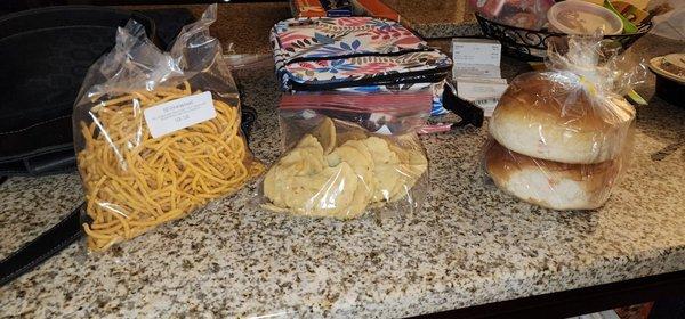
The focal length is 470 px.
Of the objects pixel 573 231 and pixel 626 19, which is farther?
pixel 626 19

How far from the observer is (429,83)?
701 millimetres

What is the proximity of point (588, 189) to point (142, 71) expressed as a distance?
55cm

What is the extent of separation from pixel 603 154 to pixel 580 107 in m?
0.06

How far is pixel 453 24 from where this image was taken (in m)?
1.14

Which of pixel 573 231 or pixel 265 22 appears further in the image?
pixel 265 22

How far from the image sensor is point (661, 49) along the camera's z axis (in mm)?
1119

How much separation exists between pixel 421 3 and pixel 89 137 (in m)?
0.98

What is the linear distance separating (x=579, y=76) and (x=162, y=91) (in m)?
0.52

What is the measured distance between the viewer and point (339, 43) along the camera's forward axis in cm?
75

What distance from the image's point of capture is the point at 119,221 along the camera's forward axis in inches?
20.4

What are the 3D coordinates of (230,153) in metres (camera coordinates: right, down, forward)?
(-0.14, -0.01, 0.58)

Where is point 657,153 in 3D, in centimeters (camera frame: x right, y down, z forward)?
(48, -1, 71)

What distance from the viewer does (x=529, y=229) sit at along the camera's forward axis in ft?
1.81

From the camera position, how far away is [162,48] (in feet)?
2.44

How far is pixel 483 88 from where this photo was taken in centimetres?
85

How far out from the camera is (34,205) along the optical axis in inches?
22.8

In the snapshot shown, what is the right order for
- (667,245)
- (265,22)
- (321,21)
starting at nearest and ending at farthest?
(667,245) → (321,21) → (265,22)

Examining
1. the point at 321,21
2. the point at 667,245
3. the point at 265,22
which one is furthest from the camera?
the point at 265,22

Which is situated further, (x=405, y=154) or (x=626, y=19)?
(x=626, y=19)

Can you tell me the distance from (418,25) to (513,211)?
67cm

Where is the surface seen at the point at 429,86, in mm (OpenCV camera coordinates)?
(133, -112, 708)

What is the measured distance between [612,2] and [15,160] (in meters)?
1.22
